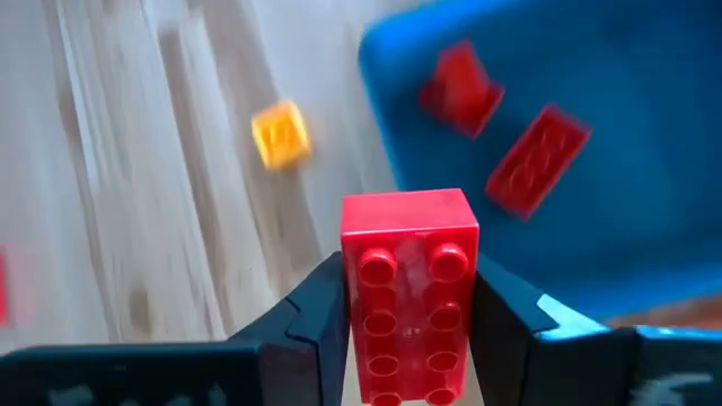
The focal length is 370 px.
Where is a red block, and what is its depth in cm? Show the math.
Location: (410, 230)
Edge pixels: (350, 299), (471, 296)
Size in the image = √((471 − 350)² + (299 − 296)²) = 121 px
Actual size ≈ 2.9 cm
Depth = focal length × actual size / size in the image = 370 × 2.9 / 121 = 8.9 cm
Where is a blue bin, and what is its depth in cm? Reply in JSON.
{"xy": [615, 247], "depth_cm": 23.9}
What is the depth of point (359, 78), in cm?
27.6
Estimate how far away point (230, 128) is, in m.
0.286
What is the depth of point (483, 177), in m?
0.255
